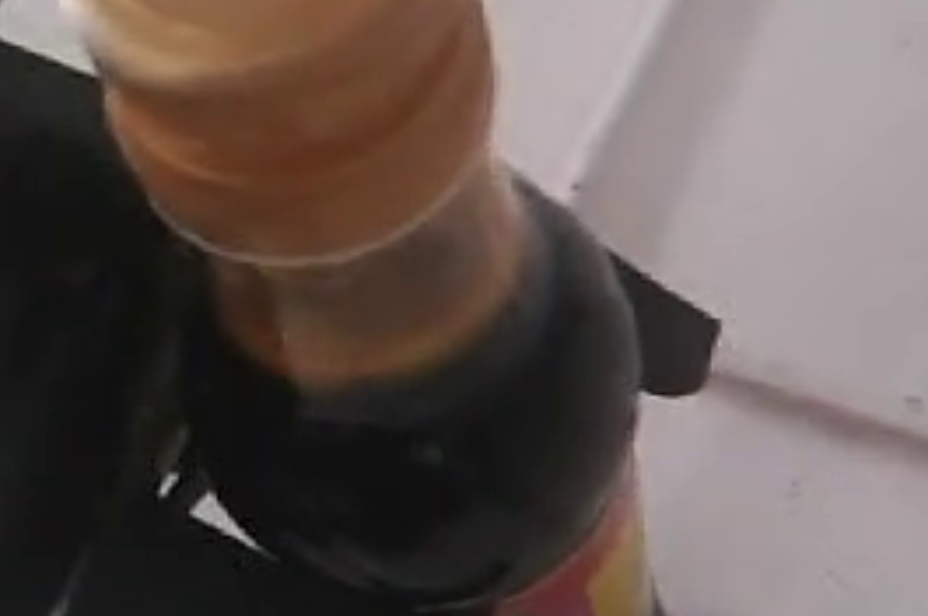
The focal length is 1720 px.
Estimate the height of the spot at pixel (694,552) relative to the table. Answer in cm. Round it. 0 cm.
